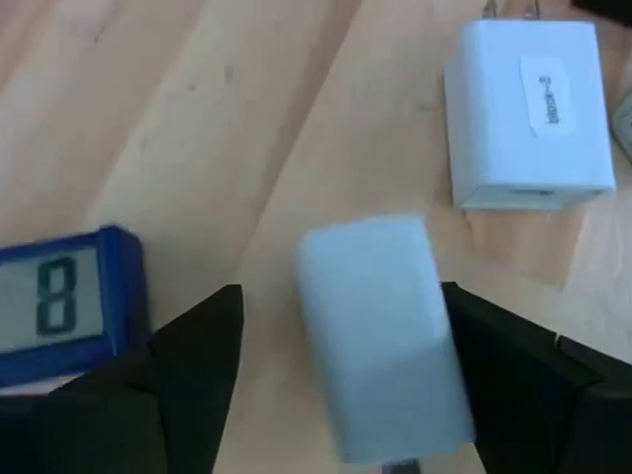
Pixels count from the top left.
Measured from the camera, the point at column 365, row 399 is 8 centimetres away.
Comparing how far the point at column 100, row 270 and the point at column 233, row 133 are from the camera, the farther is the point at column 233, row 133.
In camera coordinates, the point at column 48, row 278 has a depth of 11 centimetres.
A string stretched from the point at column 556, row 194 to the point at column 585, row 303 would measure 3 centimetres.
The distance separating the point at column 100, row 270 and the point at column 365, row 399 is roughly 7 centimetres.
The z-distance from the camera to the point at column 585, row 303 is 12 centimetres.
